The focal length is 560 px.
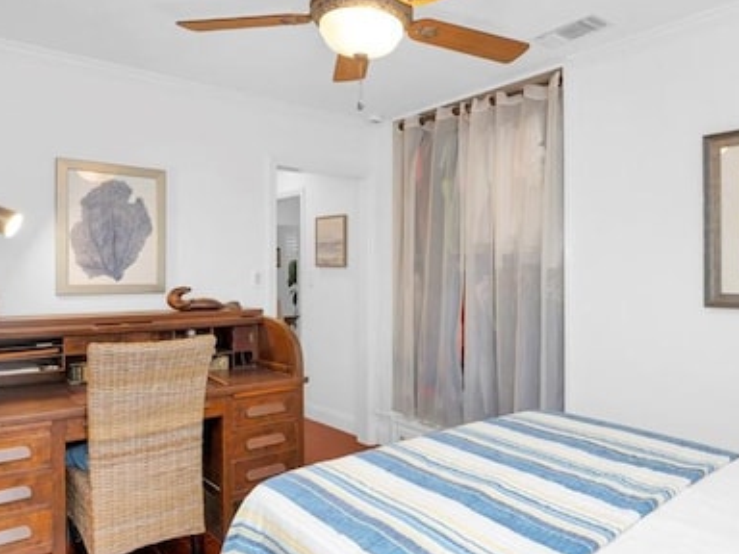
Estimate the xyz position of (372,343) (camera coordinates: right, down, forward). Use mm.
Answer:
(32, 518, 4372)

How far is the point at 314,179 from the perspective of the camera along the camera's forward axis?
505 centimetres

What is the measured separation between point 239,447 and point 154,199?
1533 millimetres

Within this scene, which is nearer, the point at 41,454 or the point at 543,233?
the point at 41,454

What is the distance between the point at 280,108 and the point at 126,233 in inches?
52.8

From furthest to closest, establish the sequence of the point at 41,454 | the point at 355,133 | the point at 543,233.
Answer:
the point at 355,133 → the point at 543,233 → the point at 41,454

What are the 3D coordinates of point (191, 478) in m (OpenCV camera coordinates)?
(-0.78, 0.89, 2.51)

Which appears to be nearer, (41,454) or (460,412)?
(41,454)

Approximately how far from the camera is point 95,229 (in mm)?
3144

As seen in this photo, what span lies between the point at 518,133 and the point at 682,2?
113 cm

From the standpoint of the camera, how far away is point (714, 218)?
8.06 feet

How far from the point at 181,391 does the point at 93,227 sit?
4.12 ft

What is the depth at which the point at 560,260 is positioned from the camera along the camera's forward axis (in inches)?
124

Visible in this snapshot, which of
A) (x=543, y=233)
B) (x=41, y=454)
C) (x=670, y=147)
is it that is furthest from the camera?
(x=543, y=233)

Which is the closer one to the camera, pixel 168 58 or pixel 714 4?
pixel 714 4

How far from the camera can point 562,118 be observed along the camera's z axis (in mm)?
3126

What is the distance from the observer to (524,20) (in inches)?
101

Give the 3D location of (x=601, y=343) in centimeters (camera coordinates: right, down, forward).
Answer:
(123, 35, 291)

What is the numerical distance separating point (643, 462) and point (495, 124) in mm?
2336

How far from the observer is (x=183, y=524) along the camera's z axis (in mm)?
2496

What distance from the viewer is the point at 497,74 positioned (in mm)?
3293

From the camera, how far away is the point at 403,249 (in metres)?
4.09

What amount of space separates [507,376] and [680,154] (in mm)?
1579
